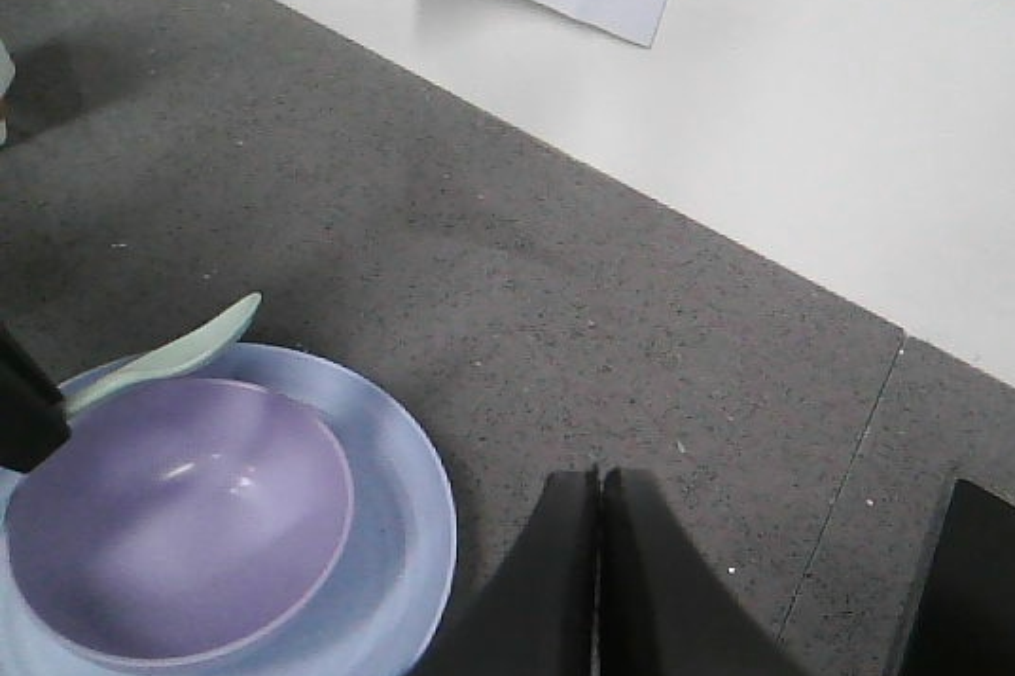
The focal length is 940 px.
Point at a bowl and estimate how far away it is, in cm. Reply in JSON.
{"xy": [182, 525], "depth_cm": 43.5}
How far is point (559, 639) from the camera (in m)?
0.08
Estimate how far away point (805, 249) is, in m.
0.65
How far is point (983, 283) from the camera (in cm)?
60.2
